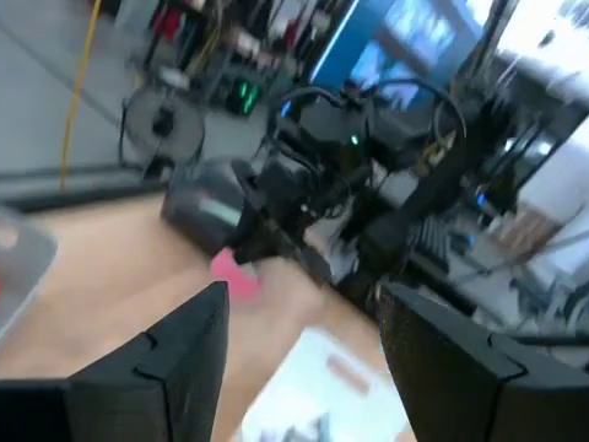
Work out how far the point at [325, 129] is from the camera's viewpoint. A rough figure will do. Spell it out. -> Forty-one centimetres.
Tell me how far into the scene the point at [422, 370] sits, measured from the camera. A rough figure will do. Spell it out. -> Eight centimetres.
Which of these is closer to the viewer: the point at [21, 62] or the point at [100, 39]? -> The point at [21, 62].
I need the actual distance from the point at [566, 260] to the point at [338, 340], not the on-screen one. A rough figure will do. Spell it out. -> Four hundred seventy-seven centimetres.
Checking: how far is the point at [338, 340] from my camera right now? A rough figure will do. Spell it out. -> Sixty-two centimetres.
How far is the point at [241, 136] from where the picture was taken? A rough figure will do. Spell it out. -> Four hundred thirty-five centimetres.
The point at [566, 260] — depth? A rough figure will do. Spell it out. -> Four hundred forty-four centimetres.
